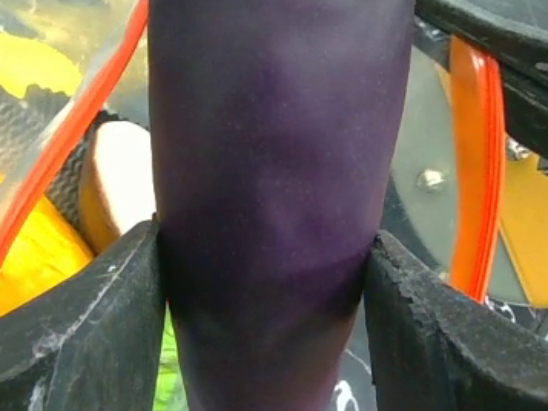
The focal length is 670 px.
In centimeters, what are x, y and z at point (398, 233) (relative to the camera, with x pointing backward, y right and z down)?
(-54.7, 10.2, 2.3)

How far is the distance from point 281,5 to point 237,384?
7.9 cm

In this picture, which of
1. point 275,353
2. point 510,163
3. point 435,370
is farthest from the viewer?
point 510,163

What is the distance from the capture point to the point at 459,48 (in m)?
0.16

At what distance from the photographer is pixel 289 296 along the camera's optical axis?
126 millimetres

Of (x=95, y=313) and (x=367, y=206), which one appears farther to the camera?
(x=367, y=206)

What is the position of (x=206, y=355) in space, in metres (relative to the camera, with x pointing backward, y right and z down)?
(-0.139, -0.014, 0.031)

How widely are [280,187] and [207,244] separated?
0.02 meters

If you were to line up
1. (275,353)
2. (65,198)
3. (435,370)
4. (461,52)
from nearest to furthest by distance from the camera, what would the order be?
(435,370)
(275,353)
(461,52)
(65,198)

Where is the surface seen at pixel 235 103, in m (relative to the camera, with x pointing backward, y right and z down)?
(-0.107, -0.006, -0.017)

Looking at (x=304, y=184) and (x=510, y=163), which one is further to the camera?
(x=510, y=163)

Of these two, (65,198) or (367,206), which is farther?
(65,198)

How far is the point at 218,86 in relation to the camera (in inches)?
4.19

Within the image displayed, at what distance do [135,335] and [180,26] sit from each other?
5.4cm

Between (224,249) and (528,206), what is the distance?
1.264 feet

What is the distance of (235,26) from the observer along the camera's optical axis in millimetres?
102

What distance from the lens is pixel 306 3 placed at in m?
0.10

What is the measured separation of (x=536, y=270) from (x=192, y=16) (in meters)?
0.42

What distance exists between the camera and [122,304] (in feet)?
0.36

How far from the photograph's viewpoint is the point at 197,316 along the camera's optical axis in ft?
0.44

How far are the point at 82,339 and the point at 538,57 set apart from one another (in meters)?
0.12

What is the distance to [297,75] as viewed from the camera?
104 mm

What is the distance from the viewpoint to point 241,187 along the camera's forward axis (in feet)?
0.37
